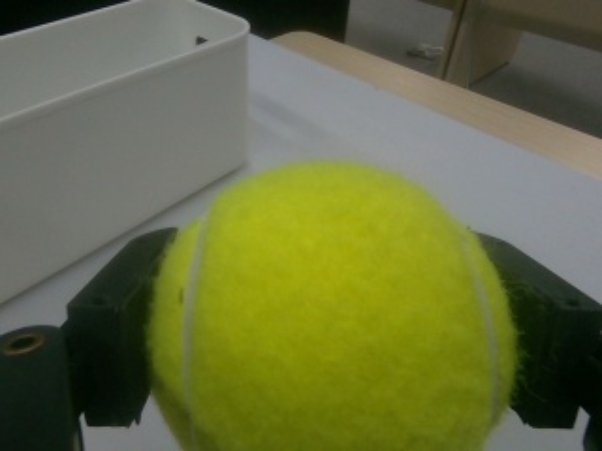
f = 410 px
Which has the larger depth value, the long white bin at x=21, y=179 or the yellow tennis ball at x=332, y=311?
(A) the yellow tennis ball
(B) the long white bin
(B) the long white bin
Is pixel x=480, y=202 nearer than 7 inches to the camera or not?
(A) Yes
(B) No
(B) No
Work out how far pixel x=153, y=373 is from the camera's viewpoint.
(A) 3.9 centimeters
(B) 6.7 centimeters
(B) 6.7 centimeters
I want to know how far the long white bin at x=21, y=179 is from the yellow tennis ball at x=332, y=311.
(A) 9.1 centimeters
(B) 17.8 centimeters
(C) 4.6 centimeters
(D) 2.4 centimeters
(B) 17.8 centimeters
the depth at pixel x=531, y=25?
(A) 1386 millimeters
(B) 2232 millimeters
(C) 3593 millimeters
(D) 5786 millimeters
(A) 1386 millimeters
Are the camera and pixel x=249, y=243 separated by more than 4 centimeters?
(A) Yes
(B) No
(A) Yes
